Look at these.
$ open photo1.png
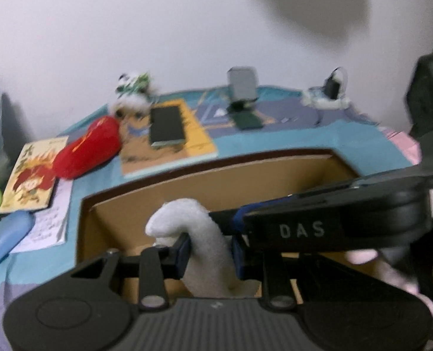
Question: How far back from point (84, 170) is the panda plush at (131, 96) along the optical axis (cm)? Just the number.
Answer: 9.0

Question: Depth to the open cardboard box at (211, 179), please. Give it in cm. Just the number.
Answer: 24.8

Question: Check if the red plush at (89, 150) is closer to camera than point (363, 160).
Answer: yes

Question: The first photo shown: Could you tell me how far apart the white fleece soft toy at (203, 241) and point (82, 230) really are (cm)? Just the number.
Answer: 11.8

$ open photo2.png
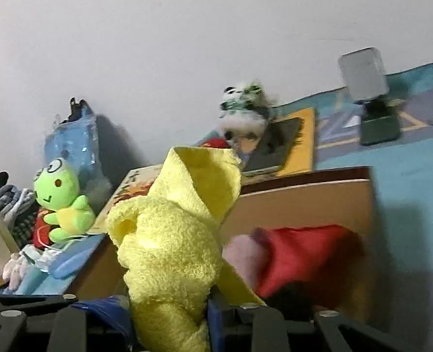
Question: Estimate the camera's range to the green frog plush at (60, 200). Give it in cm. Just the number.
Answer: 74.4

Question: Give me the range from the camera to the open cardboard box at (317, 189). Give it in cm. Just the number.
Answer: 35.0

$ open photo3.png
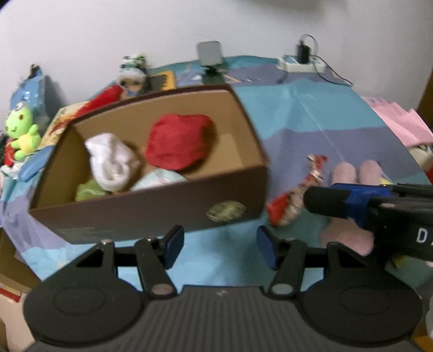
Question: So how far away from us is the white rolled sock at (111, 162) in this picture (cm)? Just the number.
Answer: 28.7

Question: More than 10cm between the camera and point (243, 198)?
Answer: yes

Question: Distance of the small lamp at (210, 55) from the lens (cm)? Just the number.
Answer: 53.5

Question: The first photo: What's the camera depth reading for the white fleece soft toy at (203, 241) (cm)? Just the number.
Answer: 13.5

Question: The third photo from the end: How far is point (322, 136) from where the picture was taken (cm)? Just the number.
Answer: 48.5

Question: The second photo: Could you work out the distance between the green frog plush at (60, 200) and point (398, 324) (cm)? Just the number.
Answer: 69.3

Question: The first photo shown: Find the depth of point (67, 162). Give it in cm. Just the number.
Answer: 33.9

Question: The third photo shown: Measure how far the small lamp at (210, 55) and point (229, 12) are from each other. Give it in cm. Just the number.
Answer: 18.8

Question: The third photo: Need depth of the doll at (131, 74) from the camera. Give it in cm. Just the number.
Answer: 56.6

